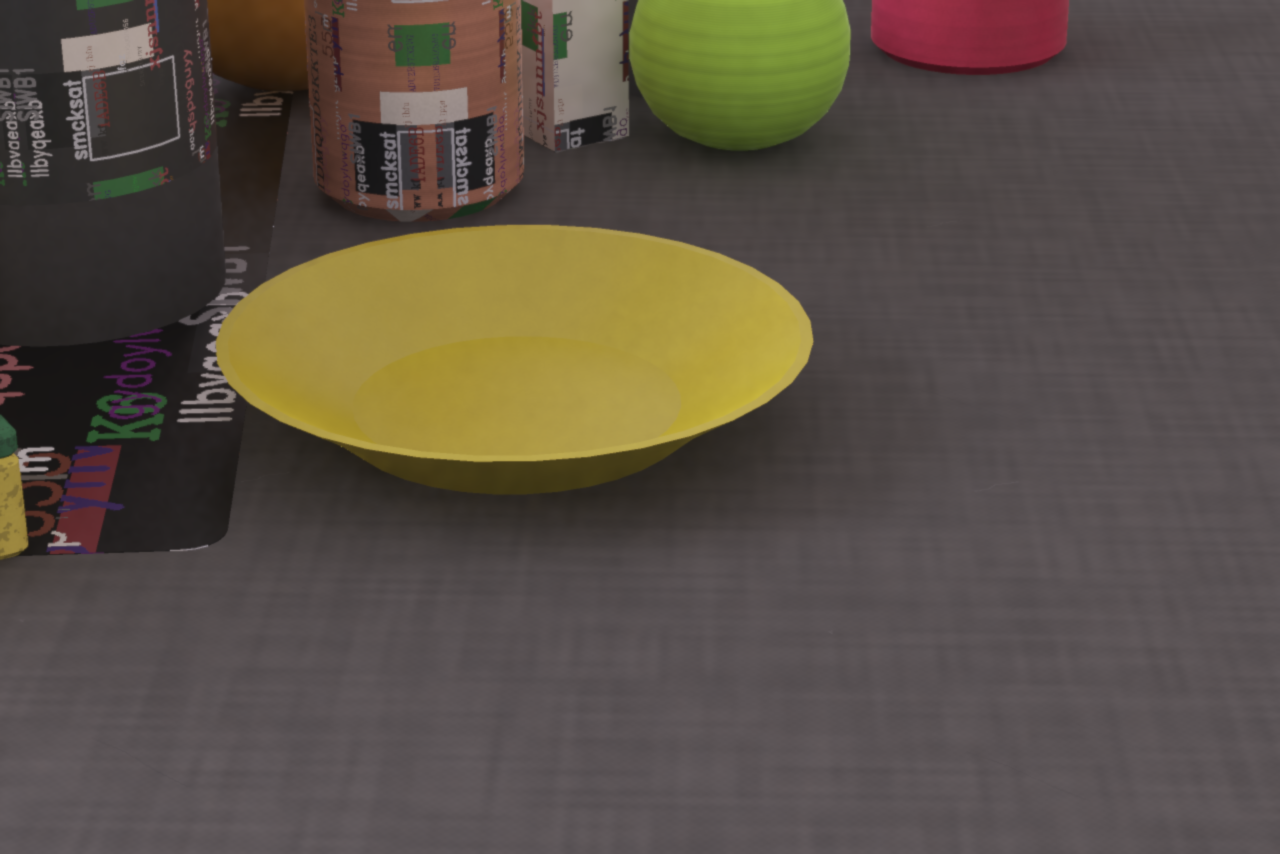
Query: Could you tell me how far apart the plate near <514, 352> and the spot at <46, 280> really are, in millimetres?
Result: ~125mm
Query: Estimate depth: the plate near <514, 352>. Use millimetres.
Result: ~707mm
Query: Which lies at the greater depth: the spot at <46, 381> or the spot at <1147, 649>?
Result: The spot at <46, 381>
